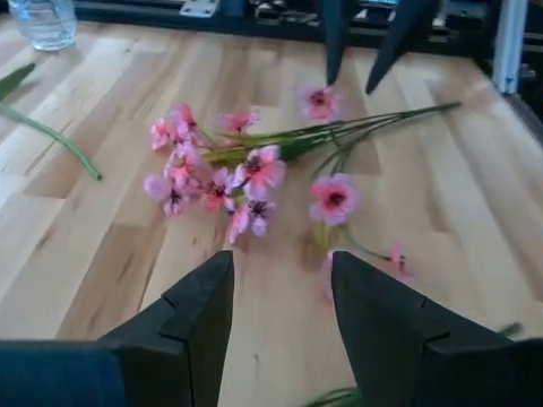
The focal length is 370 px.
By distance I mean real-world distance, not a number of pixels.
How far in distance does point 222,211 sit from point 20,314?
149mm

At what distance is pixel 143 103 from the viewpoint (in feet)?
1.285

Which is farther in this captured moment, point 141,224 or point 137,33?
point 137,33

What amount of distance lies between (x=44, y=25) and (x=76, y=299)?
39.4cm

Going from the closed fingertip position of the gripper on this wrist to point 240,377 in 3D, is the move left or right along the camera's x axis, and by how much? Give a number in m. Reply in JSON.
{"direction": "left", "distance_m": 0.022}

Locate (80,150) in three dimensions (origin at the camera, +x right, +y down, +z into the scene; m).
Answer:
(-0.175, -0.048, 0.327)

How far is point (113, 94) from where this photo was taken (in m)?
0.400

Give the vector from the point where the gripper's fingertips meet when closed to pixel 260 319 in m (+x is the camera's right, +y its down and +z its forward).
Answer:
(-0.011, 0.052, 0.117)

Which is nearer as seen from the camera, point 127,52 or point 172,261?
point 172,261

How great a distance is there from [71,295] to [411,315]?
0.729ft

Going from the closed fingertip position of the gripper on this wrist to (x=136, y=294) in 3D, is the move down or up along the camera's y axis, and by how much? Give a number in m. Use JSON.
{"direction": "down", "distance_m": 0.038}

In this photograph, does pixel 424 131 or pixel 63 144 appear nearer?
pixel 63 144

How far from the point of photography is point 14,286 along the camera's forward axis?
22.5 cm

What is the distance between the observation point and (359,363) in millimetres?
86

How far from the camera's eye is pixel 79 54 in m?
0.464

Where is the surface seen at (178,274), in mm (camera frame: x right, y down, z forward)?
(-63, 48, 244)

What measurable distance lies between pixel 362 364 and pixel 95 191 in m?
0.269

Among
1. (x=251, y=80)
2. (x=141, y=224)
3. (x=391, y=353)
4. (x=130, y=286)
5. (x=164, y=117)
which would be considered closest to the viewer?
(x=391, y=353)

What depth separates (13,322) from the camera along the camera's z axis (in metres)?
0.209

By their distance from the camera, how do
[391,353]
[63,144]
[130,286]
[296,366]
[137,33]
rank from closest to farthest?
[391,353] < [296,366] < [130,286] < [63,144] < [137,33]

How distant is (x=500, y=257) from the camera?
0.282 m

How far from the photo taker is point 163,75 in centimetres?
44.1

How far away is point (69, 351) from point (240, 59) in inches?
19.69

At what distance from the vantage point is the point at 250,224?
0.262 metres

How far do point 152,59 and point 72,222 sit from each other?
28.5 centimetres

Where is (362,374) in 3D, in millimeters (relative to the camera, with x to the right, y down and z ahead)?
(21, 39, 85)

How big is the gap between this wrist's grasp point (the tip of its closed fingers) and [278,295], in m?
0.136
